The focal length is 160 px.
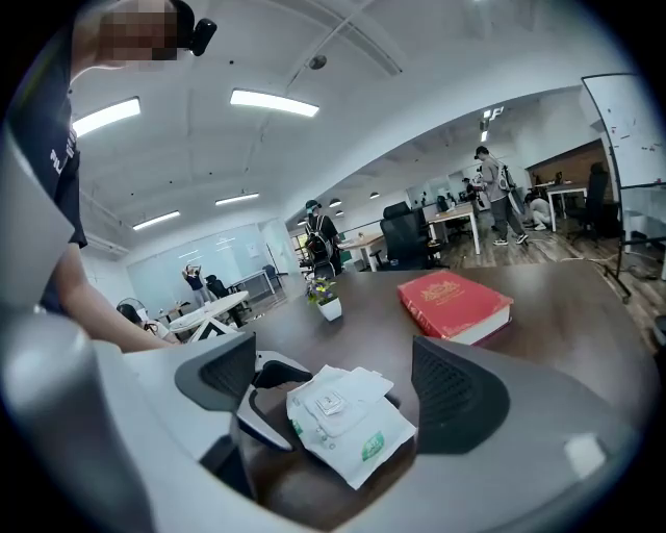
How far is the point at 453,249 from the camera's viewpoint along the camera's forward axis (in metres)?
2.72

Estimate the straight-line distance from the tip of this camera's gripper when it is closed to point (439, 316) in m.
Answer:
0.29

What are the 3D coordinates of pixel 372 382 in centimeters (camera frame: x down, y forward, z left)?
(20.1, 21.7, -6.4)

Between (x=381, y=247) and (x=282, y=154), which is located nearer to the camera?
(x=381, y=247)

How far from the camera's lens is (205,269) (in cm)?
402.3

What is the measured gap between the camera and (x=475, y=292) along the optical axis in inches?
11.30

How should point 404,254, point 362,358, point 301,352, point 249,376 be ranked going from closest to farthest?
point 249,376 → point 362,358 → point 301,352 → point 404,254

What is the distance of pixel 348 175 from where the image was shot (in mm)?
3192

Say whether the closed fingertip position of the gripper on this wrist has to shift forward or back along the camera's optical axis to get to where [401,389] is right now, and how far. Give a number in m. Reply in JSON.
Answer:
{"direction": "forward", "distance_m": 0.099}

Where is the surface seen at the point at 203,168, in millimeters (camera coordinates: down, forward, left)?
(-2264, 2886, 3174)

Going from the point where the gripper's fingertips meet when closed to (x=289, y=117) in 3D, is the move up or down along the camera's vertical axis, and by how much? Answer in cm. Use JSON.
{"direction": "up", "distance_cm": 302.9}

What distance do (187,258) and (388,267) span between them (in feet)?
17.49

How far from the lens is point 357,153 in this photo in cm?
283.2

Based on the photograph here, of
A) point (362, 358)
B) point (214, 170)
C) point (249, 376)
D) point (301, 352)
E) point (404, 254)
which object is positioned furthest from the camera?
point (214, 170)

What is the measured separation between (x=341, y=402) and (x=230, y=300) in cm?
188.6

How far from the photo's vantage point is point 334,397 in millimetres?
203

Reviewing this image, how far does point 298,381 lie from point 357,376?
108mm

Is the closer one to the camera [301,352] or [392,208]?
[301,352]

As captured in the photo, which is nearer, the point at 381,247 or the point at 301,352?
the point at 301,352

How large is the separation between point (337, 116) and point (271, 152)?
6.427 feet

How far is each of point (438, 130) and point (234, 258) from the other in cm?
598.3

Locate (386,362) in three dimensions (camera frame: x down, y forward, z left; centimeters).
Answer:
(20.7, 27.6, -10.8)

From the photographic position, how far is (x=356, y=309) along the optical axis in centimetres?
53.7

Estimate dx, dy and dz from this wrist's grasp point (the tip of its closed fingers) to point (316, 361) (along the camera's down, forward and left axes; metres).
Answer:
(0.196, 0.240, 0.032)

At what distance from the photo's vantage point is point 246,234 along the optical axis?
4958 mm

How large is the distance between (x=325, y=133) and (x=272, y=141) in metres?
1.29

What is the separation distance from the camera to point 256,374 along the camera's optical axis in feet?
0.65
